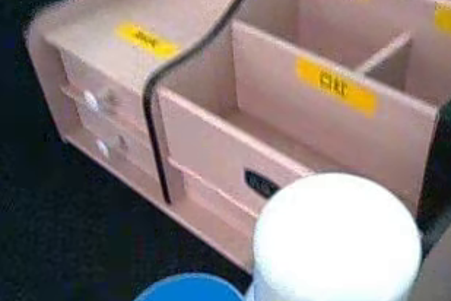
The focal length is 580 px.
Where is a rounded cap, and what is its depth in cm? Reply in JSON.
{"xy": [334, 238], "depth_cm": 11.1}
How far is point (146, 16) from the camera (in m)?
0.370
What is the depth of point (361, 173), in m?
0.311
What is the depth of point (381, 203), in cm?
11.7
